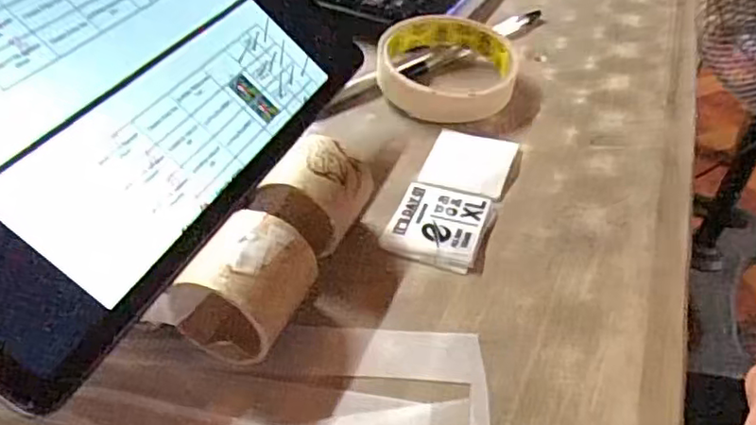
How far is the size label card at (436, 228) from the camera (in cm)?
30.5
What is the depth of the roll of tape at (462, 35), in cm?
39.2
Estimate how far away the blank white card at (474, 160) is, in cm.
34.2
